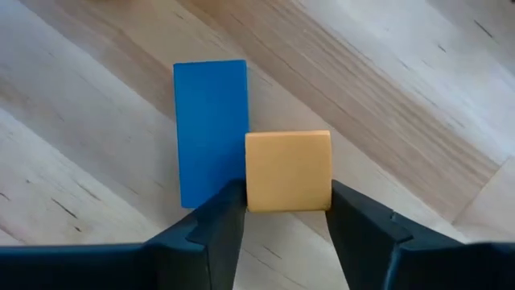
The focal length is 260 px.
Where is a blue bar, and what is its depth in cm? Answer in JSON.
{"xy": [211, 131], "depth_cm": 10.4}
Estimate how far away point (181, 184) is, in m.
0.106
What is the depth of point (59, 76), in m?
0.114
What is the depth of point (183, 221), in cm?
7.0
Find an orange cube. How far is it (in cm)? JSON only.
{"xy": [287, 171], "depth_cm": 9.0}
